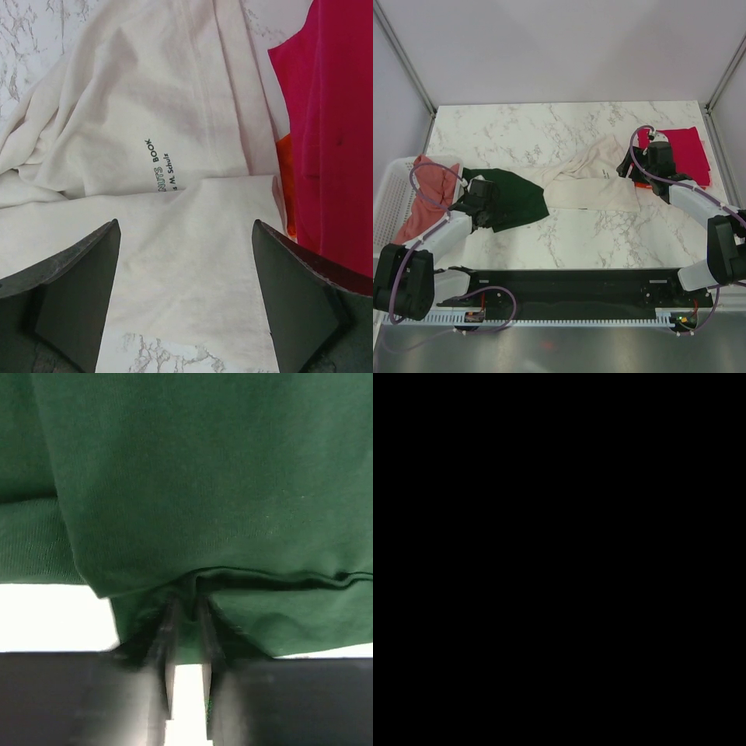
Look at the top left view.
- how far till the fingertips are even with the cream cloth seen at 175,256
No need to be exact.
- 4 cm.
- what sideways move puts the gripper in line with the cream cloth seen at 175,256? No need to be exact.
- 1 cm left.
